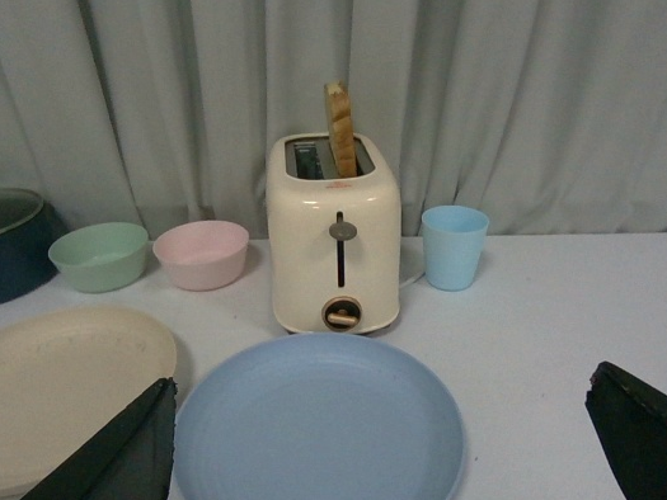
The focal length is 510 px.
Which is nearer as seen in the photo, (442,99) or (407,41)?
(407,41)

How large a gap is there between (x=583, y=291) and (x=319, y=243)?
341mm

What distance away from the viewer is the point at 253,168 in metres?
0.655

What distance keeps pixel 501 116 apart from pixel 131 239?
497 mm

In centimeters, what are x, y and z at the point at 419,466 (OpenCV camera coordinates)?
(6.5, 16.4, 37.9)

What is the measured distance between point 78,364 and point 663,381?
562mm

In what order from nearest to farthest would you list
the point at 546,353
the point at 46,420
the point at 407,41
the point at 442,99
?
1. the point at 46,420
2. the point at 546,353
3. the point at 407,41
4. the point at 442,99

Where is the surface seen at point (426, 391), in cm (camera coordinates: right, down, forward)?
(8.0, 12.3, 43.5)

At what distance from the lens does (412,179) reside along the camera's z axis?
66.3 cm

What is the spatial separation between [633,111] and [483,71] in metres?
0.198

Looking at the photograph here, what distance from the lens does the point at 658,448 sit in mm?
79

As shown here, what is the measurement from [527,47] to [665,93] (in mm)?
181

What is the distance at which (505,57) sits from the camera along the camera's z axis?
580mm

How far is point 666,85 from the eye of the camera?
60.8 centimetres

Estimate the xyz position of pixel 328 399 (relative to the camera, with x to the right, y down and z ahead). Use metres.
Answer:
(-0.005, 0.132, 0.444)

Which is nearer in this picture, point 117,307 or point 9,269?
point 117,307

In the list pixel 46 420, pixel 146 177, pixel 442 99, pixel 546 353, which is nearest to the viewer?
pixel 46 420

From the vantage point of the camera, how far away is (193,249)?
0.667 metres

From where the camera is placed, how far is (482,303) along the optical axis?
1.910 ft

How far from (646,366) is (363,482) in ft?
1.021

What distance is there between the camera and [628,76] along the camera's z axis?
602 millimetres

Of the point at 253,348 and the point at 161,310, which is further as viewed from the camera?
the point at 161,310

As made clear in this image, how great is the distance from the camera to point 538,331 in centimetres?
53.5
